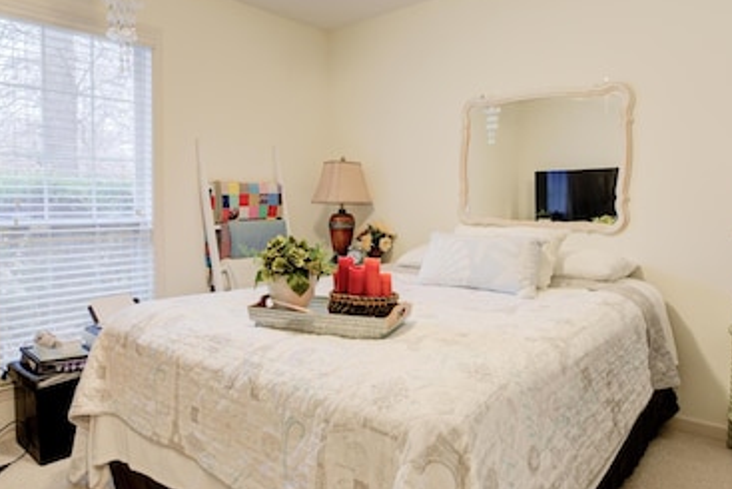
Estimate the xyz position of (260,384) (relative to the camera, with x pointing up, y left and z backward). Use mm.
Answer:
(-383, 291, -1482)

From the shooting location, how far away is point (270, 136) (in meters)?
3.93

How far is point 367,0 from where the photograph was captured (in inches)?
145

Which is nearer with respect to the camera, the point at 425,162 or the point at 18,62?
the point at 18,62

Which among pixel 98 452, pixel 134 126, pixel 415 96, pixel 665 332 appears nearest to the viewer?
pixel 98 452

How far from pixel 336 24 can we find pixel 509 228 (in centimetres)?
225

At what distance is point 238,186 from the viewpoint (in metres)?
3.69

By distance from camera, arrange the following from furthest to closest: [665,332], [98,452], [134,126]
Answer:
[134,126] > [665,332] > [98,452]

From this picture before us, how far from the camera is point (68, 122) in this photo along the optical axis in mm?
2945

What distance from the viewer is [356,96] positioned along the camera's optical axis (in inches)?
165

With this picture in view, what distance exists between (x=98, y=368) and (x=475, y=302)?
156 cm

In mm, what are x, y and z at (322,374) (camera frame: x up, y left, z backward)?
(-340, 114, -1410)

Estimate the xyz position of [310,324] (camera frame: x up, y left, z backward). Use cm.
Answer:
(-26, 18, -176)

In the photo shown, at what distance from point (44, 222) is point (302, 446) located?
7.59 feet

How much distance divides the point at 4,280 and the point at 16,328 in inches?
10.3

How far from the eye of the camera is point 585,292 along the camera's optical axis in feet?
8.07

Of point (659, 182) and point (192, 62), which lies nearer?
point (659, 182)

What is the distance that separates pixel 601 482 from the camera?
186 cm

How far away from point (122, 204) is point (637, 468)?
3.08 m

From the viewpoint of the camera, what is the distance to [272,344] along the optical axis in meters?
1.65

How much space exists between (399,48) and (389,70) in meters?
0.18

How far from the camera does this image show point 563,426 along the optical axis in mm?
1530

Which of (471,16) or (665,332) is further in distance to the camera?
(471,16)
